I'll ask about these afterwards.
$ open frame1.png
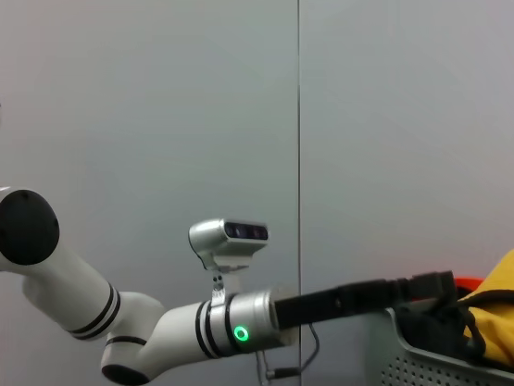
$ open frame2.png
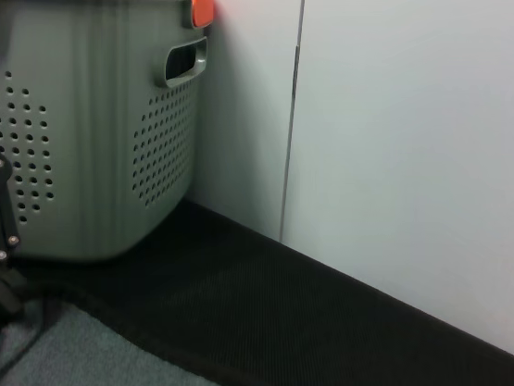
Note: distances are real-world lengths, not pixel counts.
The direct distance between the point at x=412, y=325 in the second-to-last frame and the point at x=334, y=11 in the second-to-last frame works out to 0.419 m.
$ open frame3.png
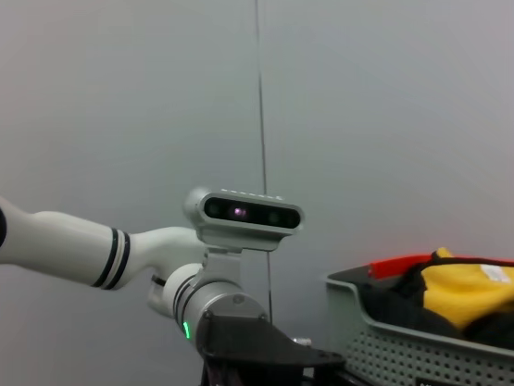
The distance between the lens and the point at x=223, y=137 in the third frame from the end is 0.730 m.
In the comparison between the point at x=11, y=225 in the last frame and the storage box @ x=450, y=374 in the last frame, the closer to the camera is the point at x=11, y=225 in the last frame.
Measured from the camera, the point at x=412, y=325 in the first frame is 0.551 m away.
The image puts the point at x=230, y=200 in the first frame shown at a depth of 0.733 m.
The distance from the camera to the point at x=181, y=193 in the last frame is 0.738 m.
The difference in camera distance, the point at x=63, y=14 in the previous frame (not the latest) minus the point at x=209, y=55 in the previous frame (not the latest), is -0.219 m.
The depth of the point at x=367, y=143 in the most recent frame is 0.775 m.
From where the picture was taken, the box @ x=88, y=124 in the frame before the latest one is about 0.369 m away.
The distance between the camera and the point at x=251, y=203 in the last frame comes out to 0.458 m.
